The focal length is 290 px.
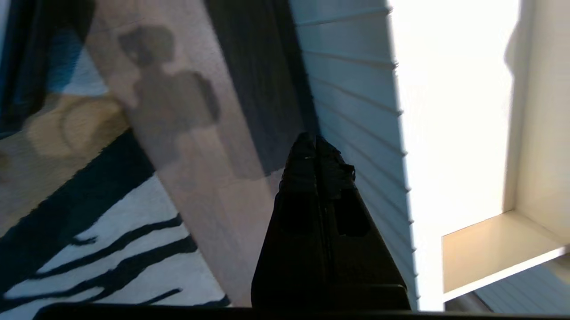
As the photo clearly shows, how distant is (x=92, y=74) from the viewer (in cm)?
45.0

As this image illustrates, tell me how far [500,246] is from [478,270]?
0.144 ft

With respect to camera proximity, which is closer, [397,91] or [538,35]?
[397,91]

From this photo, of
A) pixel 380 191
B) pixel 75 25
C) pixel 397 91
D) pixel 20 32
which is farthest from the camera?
pixel 75 25

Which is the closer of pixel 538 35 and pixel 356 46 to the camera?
pixel 356 46

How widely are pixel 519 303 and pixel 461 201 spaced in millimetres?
168

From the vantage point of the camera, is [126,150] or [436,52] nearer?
[436,52]

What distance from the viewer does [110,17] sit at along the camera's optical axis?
1.406 ft

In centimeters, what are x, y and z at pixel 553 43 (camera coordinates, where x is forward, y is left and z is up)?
(24.6, -23.3, 10.2)

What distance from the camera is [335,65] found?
0.18m

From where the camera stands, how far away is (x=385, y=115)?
5.35 inches

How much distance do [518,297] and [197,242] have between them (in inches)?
21.20

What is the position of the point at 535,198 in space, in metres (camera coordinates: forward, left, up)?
(0.312, -0.277, -0.042)

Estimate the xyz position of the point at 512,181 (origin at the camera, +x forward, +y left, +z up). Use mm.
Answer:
(327, -263, -24)

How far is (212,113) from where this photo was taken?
0.52 meters

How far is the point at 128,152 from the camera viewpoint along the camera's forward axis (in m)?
0.50

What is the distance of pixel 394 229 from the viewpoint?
17.1 centimetres

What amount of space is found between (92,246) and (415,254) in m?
0.60

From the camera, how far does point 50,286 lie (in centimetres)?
55.9

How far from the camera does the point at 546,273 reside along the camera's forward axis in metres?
0.30

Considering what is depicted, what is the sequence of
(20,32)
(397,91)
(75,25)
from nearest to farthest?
(397,91) → (20,32) → (75,25)

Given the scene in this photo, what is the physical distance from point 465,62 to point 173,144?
17.88 inches

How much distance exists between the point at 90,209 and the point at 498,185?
637 millimetres
